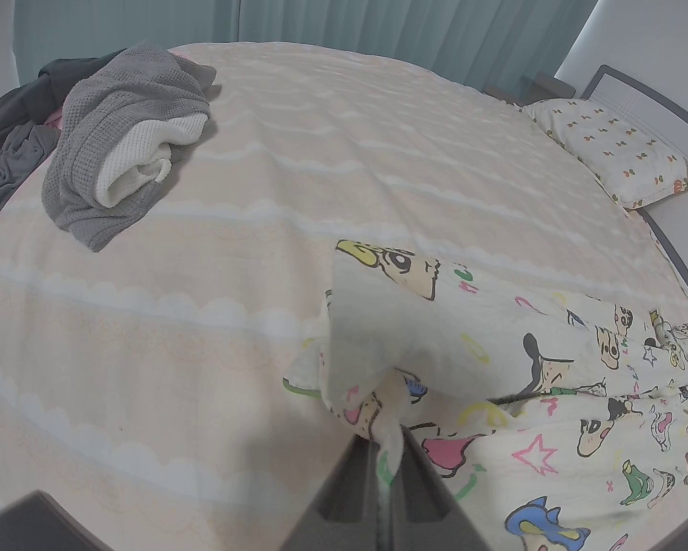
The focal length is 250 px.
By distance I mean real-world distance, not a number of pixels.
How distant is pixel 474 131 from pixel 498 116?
0.340 meters

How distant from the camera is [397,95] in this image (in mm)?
440

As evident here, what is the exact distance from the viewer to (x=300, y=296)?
0.134m

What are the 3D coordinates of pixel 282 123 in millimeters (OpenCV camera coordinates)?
(-73, -171, 260)

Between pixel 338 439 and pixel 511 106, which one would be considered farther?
pixel 511 106

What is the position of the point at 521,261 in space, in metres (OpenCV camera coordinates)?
(0.154, -0.015, 0.184)

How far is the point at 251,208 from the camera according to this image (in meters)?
0.169

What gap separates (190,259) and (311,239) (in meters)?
0.076

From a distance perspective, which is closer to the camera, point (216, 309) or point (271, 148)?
point (216, 309)

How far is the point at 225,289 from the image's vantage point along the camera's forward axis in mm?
131

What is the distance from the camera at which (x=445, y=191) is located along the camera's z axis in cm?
22.3

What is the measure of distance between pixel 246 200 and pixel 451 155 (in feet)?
0.829

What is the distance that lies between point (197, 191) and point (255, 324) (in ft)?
0.412

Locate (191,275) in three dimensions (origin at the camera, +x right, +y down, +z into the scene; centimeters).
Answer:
(-8.8, -0.1, 13.4)

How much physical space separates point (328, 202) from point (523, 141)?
22.65 inches

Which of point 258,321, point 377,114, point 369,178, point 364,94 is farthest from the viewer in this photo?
point 364,94

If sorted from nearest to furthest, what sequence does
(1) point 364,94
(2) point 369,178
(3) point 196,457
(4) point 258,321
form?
(3) point 196,457
(4) point 258,321
(2) point 369,178
(1) point 364,94

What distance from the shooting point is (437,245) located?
174 mm

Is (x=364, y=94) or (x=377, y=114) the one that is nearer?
(x=377, y=114)

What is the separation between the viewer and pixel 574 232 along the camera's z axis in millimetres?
245

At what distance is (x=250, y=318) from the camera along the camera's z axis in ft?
0.404

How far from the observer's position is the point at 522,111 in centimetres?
80.5

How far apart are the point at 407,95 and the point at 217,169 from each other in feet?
1.500
